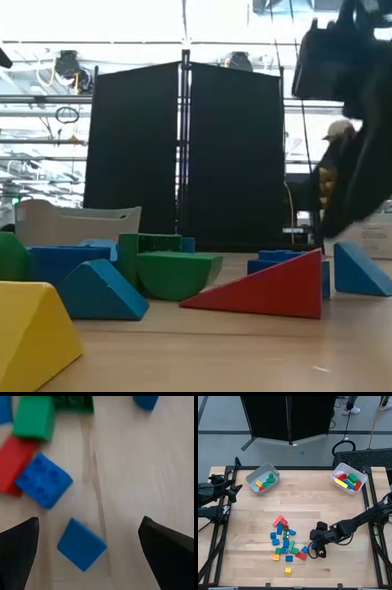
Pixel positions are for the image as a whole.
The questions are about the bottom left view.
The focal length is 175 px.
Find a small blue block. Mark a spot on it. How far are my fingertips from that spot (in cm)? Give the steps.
Where the fingertips would meet: pixel (91, 523), depth ≈ 10.9 cm
Small blue block: pixel (82, 544), depth ≈ 13.4 cm
Forward = object depth − fingertip depth = 13.4 − 10.9 = 2.5 cm
Right of the fingertips ≈ -0.4 cm
Down from the fingertips ≈ 2.0 cm
Total distance = √(forward² + right² + down²) = √(2.5² + (-0.4)² + 2.0²) = 3.2 cm
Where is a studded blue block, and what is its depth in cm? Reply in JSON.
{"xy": [42, 480], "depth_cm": 13.9}
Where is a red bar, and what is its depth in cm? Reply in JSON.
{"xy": [5, 466], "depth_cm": 15.1}
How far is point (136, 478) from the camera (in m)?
0.14
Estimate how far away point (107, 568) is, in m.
0.13
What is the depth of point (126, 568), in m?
0.13
